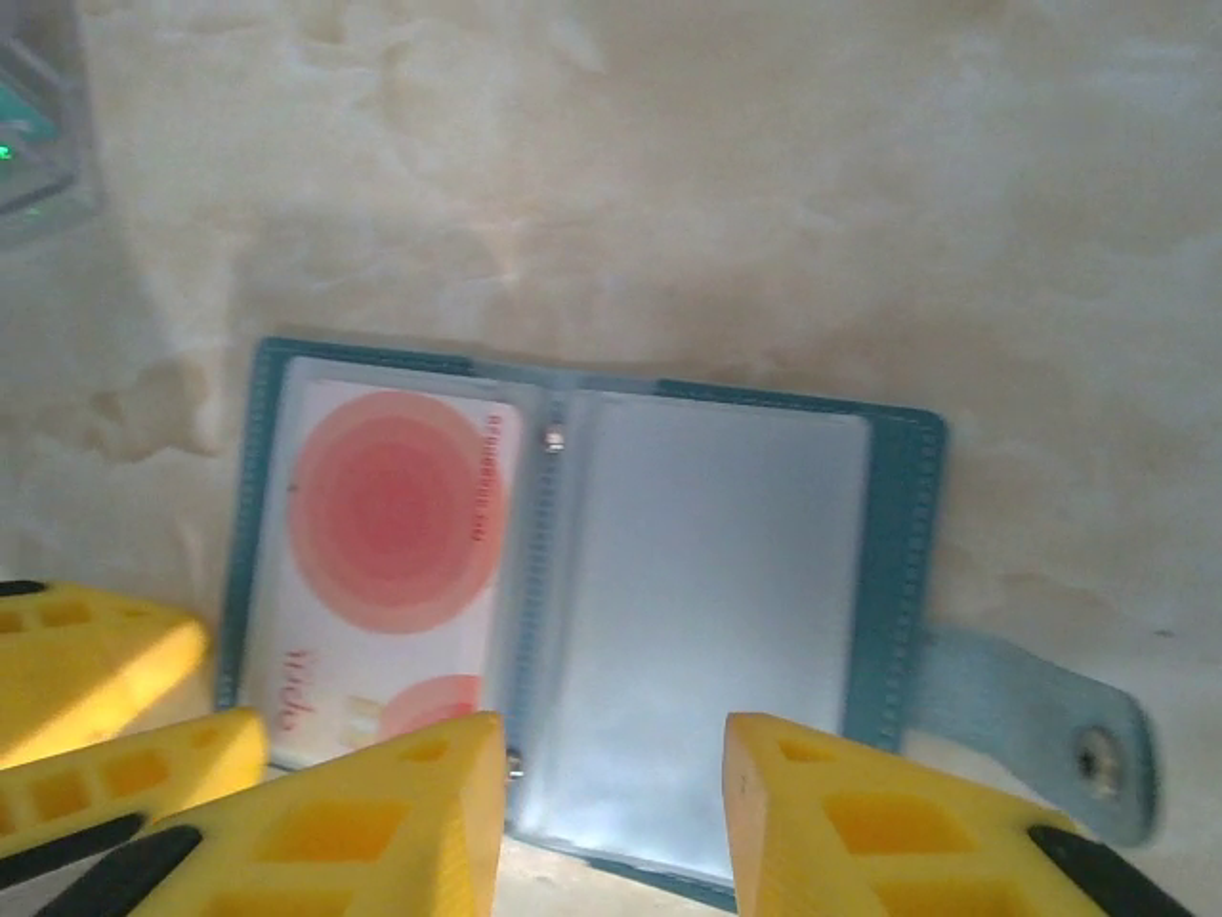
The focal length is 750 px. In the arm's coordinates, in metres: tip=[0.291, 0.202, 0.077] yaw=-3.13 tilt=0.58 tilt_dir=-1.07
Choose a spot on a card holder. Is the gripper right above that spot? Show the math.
Card holder: at (715, 545)
Spot straight below the gripper: (699, 660)
Offset right in the picture ≈ 0.003 m
Offset up in the picture ≈ 0.023 m
Picture right, in the arm's axes = (cos(yaw), sin(yaw)) = (cos(-3.13), sin(-3.13)) = (-1.000, -0.012)
Picture up, in the arm's axes = (-sin(yaw), cos(yaw)) = (0.012, -1.000)
Move = offset right × picture right + offset up × picture up = 0.003 × (-1.000, -0.012) + 0.023 × (0.012, -1.000) = (-0.003, -0.023) m
Target = tip + move = (0.291, 0.202) + (-0.003, -0.023) = (0.288, 0.179) m
Distance to move = √((-0.003)² + (-0.023)²) = 0.023 m
Lined up (within 0.02 m)? 0.023 ≥ 0.02, so no
